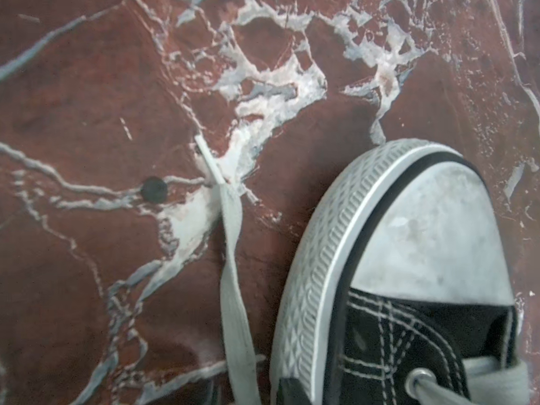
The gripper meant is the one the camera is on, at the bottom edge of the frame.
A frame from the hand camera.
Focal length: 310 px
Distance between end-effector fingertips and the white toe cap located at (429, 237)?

The white toe cap located at (429, 237) is 7.5 centimeters away.

